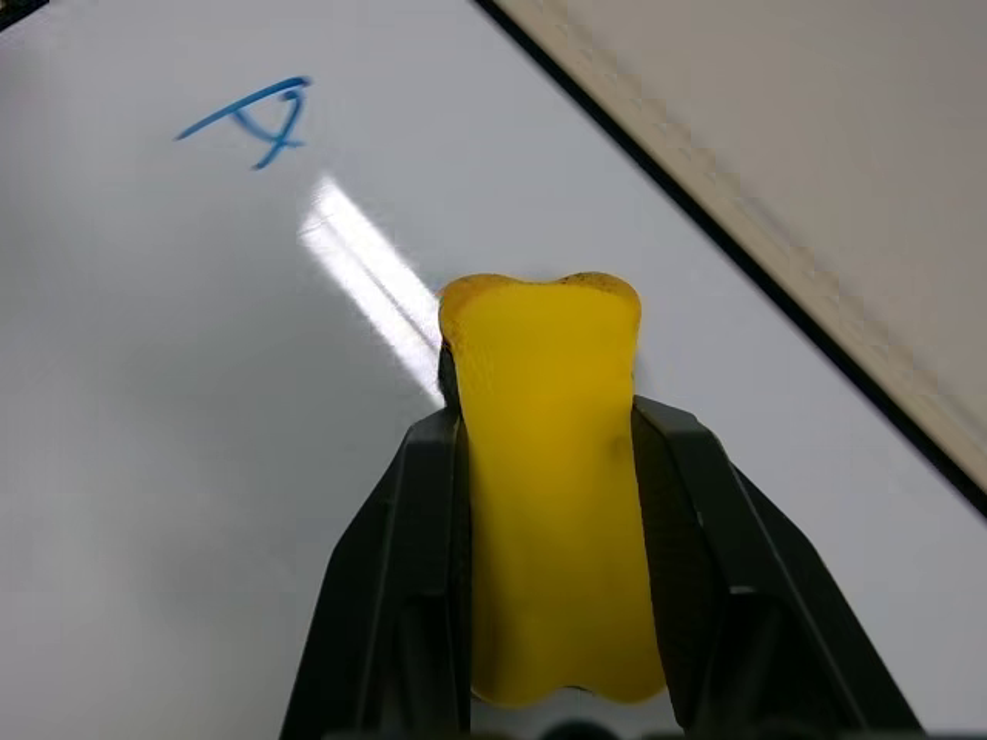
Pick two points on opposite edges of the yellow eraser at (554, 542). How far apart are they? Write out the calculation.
Physical size ≈ 6.1 cm
Endpoints: (538, 283), (563, 686)
Size in the image = √((563 − 538)² + (686 − 283)²) = 404 px
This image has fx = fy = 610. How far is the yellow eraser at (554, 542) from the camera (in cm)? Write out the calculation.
Depth = focal length × physical size / size in the image = 610 × 6.1 / 404 = 9.2 cm
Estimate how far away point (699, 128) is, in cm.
13.7
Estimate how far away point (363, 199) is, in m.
0.134
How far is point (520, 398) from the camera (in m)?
0.094
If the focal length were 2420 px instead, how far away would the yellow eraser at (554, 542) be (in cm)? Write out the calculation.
Depth = focal length × physical size / size in the image = 2420 × 6.1 / 404 = 36.5 cm
